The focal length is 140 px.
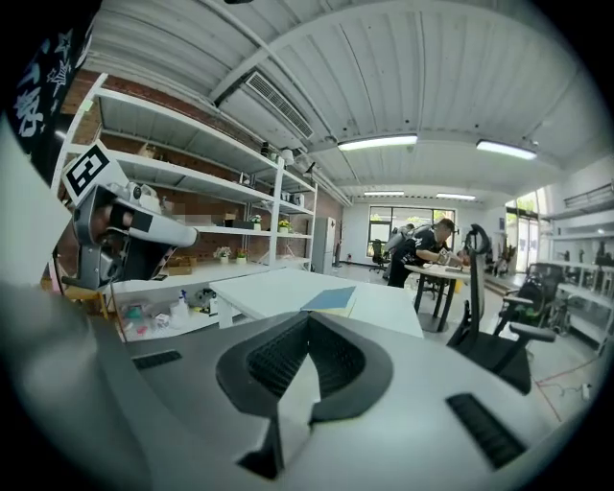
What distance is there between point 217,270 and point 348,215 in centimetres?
543.8

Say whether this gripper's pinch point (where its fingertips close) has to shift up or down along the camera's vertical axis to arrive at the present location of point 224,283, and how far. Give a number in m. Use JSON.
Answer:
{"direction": "down", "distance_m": 0.126}

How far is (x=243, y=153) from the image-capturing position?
1333mm

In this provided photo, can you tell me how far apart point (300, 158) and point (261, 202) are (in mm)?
1347

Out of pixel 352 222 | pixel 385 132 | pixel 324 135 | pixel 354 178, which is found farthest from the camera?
pixel 352 222

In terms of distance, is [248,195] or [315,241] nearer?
[248,195]

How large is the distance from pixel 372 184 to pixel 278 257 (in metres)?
3.330

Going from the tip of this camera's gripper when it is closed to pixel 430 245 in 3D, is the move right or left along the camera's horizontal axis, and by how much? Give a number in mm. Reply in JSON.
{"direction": "right", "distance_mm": 1444}

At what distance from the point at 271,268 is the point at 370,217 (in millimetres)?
4888

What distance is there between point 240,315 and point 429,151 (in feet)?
13.296

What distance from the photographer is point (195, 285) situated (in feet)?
4.672

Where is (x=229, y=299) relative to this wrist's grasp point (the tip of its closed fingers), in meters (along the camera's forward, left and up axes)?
(0.371, 0.283, -0.152)

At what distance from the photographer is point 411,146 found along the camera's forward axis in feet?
6.817

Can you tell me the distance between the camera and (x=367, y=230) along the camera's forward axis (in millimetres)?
5475

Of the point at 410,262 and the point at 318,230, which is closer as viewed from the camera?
the point at 410,262

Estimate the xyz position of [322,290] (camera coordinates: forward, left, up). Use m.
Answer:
(0.644, -0.065, -0.211)

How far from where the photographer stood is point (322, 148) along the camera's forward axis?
2474 millimetres

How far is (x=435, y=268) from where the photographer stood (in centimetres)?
151.4

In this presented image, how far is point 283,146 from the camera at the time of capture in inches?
87.06

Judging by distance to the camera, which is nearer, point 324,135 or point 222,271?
point 222,271

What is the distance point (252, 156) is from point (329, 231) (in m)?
2.398

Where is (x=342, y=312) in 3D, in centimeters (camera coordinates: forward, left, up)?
(43.7, -10.8, -22.0)

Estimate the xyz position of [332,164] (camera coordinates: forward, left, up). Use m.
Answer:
(3.391, -0.606, 2.020)

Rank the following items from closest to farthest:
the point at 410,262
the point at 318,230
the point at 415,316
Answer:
the point at 415,316 → the point at 410,262 → the point at 318,230

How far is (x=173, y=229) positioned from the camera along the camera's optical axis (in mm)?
121

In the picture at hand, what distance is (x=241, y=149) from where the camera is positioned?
1.208m

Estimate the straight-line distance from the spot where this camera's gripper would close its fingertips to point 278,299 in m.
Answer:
0.441
